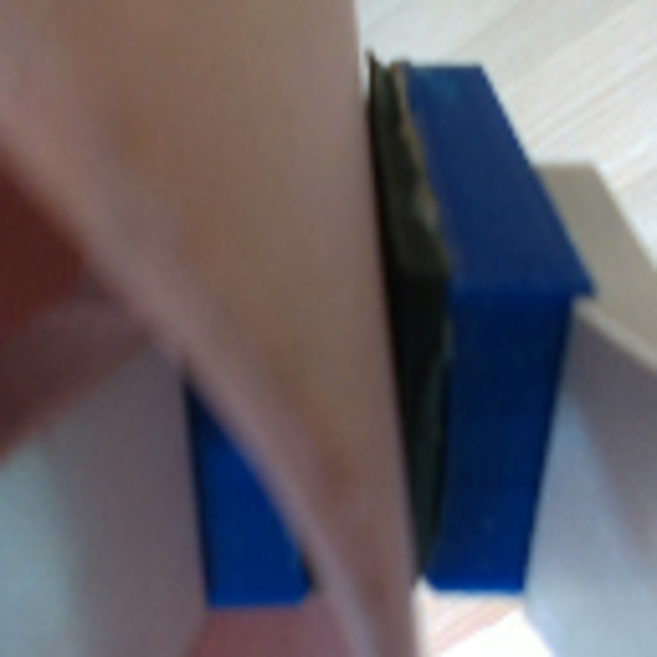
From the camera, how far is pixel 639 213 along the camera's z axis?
0.526 feet

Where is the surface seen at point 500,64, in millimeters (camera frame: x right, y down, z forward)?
(37, -43, 138)

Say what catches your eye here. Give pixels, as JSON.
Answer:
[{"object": "cup", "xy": [156, 233]}]

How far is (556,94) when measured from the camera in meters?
0.14

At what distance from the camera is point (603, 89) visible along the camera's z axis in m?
0.14

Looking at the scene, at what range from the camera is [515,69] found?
0.14 meters

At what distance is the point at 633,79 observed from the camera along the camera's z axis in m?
0.14

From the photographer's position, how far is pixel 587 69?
142 mm

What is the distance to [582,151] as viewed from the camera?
151 mm

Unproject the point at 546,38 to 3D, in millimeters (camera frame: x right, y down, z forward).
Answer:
(47, -46, 137)

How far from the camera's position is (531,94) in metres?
0.14

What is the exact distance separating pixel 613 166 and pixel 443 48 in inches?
1.98

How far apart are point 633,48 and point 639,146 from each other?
0.02 meters
